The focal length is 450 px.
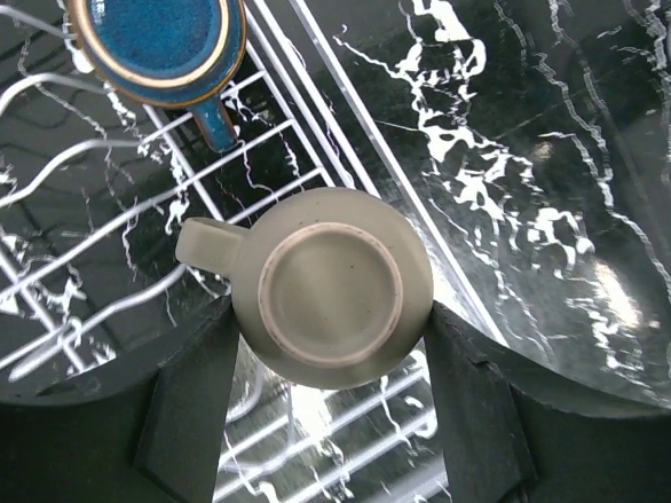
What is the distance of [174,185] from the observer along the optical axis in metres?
0.262

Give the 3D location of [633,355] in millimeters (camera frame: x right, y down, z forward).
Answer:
(198, 69, 290)

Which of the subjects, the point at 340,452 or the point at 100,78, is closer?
the point at 100,78

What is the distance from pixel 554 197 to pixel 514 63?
85 mm

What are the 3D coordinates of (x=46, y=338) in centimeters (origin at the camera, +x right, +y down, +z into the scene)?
(-17.3, 5.2, 26.5)

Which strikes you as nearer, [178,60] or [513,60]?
[178,60]

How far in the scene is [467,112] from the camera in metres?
0.269

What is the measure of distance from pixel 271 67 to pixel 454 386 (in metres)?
0.214

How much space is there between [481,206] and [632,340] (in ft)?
0.451

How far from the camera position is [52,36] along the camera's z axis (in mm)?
250

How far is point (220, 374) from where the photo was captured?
0.121m

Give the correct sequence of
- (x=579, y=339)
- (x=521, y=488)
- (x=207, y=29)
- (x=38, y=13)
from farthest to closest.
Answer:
(x=579, y=339) → (x=38, y=13) → (x=207, y=29) → (x=521, y=488)

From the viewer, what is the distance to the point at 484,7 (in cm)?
26.3

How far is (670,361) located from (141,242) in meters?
0.349

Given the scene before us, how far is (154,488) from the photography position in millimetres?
78

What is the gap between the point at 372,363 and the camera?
0.414ft

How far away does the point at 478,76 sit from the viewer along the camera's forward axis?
267mm

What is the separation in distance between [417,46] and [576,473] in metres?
0.256

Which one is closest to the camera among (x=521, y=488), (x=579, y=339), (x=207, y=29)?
(x=521, y=488)

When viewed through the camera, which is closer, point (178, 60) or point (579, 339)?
point (178, 60)

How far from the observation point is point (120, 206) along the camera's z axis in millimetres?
261

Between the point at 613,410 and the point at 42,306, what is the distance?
0.294 meters

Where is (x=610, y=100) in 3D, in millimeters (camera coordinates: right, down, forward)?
(171, -94, 273)
